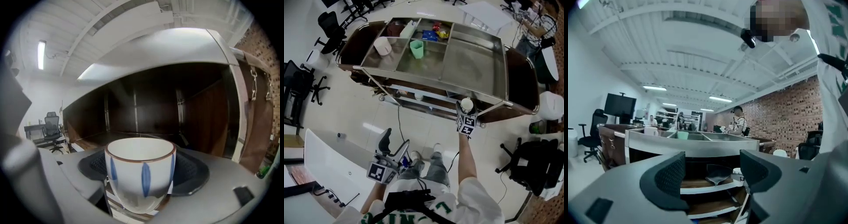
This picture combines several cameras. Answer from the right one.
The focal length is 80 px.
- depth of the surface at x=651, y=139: 0.3 m
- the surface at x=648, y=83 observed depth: 3.5 m
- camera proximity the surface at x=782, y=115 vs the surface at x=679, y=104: the surface at x=782, y=115
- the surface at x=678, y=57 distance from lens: 1.9 m
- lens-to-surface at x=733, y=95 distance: 4.2 m
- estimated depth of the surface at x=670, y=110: 5.0 m
